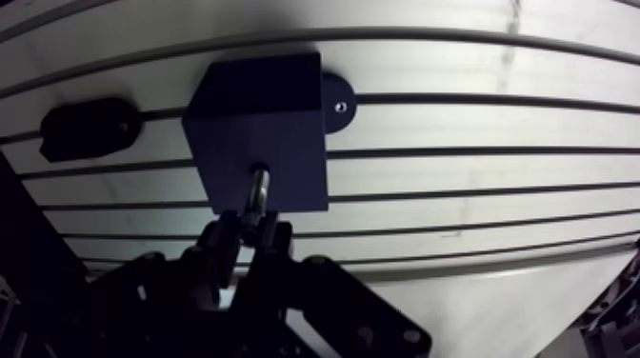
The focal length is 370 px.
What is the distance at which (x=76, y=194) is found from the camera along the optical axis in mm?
320

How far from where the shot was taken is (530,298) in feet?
1.48

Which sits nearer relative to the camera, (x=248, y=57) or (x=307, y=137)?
(x=307, y=137)

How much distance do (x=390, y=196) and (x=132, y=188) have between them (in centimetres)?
24.0

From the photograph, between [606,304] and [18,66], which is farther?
[606,304]

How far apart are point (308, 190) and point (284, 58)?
86 mm

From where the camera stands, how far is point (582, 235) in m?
0.37

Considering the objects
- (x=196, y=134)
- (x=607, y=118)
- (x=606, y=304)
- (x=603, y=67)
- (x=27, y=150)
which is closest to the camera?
(x=196, y=134)

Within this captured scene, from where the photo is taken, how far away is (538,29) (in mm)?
200

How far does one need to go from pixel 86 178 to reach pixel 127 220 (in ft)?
0.21

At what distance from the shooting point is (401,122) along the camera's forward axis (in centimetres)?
26.2

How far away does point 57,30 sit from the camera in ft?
0.65

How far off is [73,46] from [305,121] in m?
0.19

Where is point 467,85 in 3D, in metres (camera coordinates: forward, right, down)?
(0.237, 0.108, -0.074)

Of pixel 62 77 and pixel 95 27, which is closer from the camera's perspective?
pixel 95 27

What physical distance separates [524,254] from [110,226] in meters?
0.48

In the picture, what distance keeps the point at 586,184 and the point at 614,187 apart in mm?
50

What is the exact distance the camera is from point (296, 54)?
0.22 meters

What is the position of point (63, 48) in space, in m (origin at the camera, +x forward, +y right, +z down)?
(0.209, -0.189, -0.105)

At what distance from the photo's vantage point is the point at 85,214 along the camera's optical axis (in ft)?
1.12

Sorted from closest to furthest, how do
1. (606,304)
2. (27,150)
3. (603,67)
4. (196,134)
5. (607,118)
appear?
(196,134)
(603,67)
(607,118)
(27,150)
(606,304)

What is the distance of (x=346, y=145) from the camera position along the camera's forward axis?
0.28m

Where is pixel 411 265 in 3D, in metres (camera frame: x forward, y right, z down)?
(0.397, 0.108, 0.086)
